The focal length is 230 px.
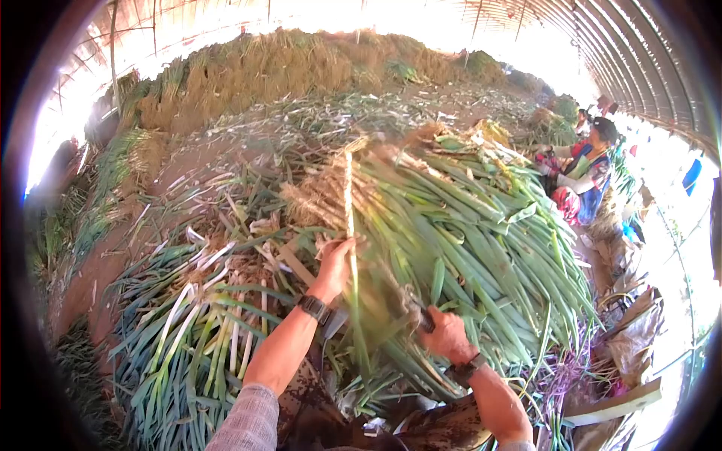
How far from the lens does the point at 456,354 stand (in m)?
0.390

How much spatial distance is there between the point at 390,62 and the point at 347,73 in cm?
105.4

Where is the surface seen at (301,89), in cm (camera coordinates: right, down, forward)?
(-91.5, -168.4, 230.7)

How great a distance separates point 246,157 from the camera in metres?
1.470

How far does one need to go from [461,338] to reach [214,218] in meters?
1.358

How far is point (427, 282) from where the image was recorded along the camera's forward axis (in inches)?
22.39

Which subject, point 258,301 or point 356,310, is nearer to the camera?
point 356,310

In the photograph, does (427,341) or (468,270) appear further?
(468,270)

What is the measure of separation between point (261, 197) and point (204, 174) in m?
0.654

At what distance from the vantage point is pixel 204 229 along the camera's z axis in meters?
1.076

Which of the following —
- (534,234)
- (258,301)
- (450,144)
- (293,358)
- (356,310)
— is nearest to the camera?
(293,358)

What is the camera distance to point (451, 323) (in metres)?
0.435

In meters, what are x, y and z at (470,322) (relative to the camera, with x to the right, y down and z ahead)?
(0.232, 0.231, 0.510)

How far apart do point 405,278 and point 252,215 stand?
1023 millimetres

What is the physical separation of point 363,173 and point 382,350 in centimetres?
56.5

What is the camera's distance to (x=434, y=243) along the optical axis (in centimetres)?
59.8

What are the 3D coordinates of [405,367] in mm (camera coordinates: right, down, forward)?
(77, 369, 534)

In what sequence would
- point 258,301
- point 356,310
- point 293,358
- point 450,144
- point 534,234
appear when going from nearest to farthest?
point 293,358 < point 356,310 < point 534,234 < point 258,301 < point 450,144

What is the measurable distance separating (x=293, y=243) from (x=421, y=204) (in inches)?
18.09

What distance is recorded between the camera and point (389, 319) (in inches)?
23.76

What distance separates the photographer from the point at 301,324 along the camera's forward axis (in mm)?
384

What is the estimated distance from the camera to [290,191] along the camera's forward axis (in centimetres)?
80.8

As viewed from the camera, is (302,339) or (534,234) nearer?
(302,339)
